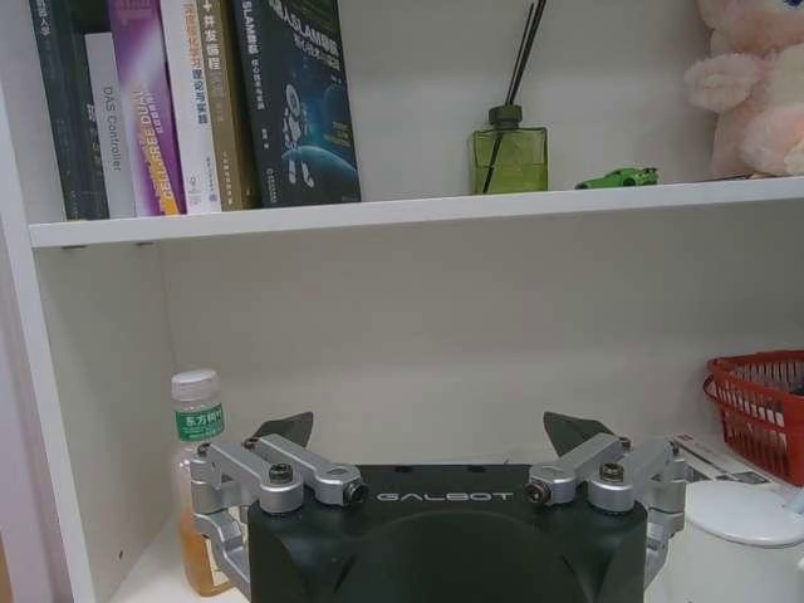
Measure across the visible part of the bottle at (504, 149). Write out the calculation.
Actual size ≈ 9.2 cm
Edges: (471, 149), (547, 149)
Size in the image = 547 − 471 = 76 px
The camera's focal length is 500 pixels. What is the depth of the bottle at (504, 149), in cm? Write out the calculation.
Distance from the camera = focal length × actual size ÷ size in the image = 500 × 9.2 ÷ 76 = 60.5 cm
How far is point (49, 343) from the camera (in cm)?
39.8
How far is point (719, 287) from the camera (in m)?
0.686
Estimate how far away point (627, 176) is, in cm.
44.9
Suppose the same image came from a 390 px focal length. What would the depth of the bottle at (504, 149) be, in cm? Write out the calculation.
Distance from the camera = focal length × actual size ÷ size in the image = 390 × 9.2 ÷ 76 = 47.2 cm
